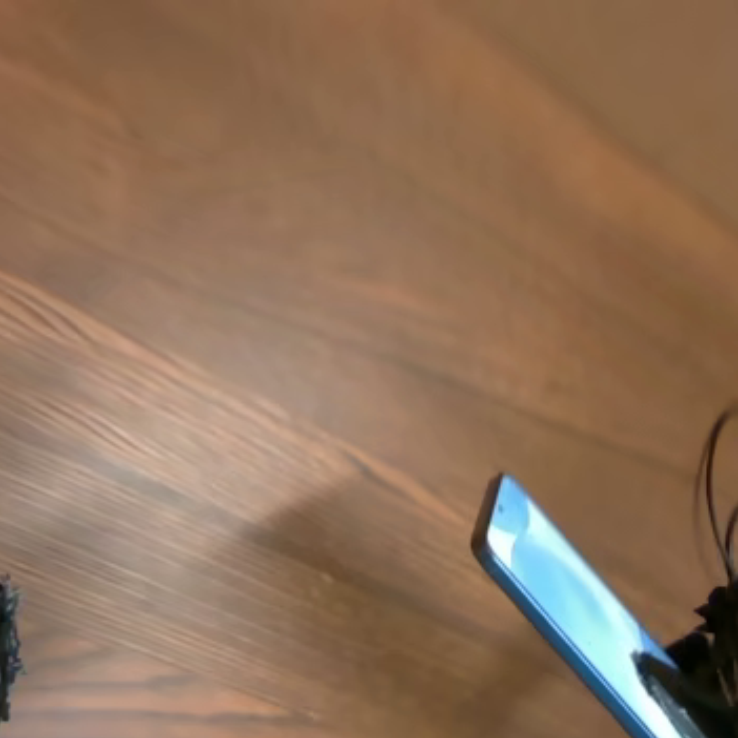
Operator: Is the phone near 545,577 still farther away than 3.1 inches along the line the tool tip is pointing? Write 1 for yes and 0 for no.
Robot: 1
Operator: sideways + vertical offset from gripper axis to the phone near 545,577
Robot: 3.3 inches to the right; 5.0 inches down
